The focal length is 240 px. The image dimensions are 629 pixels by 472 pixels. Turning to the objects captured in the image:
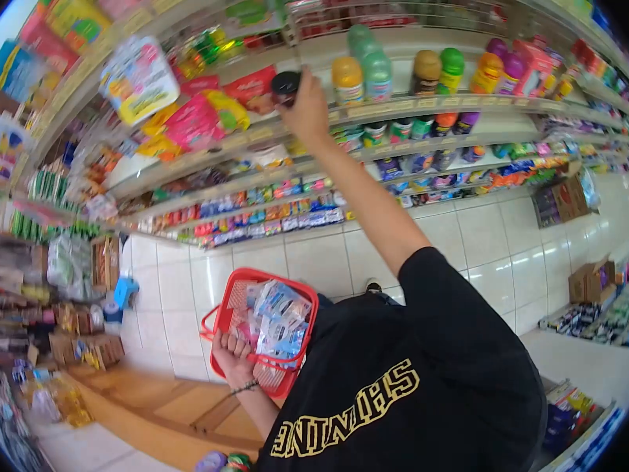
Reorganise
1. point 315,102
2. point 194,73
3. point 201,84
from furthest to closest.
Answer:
point 194,73, point 201,84, point 315,102

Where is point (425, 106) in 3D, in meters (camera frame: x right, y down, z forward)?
(0.268, -0.305, 0.469)

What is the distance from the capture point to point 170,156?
0.544 meters

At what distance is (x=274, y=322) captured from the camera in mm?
708

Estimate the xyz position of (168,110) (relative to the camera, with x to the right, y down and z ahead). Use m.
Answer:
(-0.369, -0.319, 0.472)

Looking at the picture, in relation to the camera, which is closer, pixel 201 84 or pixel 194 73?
pixel 201 84

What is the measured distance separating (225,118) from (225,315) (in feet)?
1.970

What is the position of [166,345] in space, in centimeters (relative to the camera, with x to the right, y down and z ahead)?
(-140.8, 106.3, 182.4)

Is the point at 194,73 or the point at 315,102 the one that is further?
the point at 194,73

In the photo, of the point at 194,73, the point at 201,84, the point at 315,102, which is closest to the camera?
the point at 315,102

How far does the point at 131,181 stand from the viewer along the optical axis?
26.53 inches

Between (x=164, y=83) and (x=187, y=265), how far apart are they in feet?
6.568

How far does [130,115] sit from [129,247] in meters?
2.693

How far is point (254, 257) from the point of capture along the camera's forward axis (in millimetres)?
1756

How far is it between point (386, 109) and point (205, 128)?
1.374ft

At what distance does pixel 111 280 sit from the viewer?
6.475 ft

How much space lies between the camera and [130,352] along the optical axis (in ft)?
6.326

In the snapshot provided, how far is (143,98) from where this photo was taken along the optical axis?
191mm

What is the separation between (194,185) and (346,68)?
59.8 cm

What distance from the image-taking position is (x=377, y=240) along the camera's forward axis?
390 mm

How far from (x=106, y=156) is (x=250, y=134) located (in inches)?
24.43

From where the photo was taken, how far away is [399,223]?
372 mm

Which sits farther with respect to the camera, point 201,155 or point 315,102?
point 201,155
